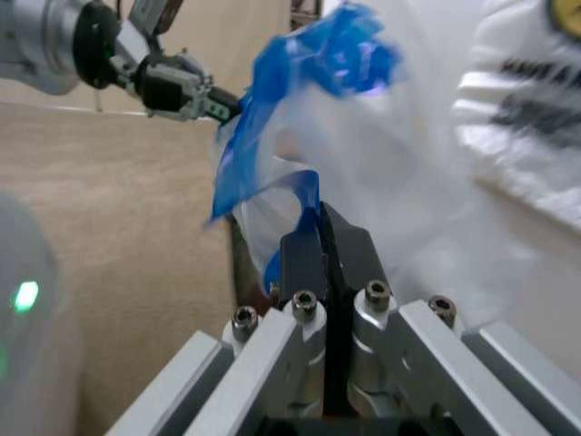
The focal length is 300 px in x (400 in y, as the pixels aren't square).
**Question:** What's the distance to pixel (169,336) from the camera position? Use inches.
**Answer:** About 20.5in.

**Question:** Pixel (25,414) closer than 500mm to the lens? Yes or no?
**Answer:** Yes.

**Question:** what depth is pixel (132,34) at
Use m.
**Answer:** About 0.310m.

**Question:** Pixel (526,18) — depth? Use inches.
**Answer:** About 16.1in.

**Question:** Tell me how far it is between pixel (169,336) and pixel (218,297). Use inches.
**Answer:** About 4.6in.

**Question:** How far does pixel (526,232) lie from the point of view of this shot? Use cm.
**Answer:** About 45.7cm.

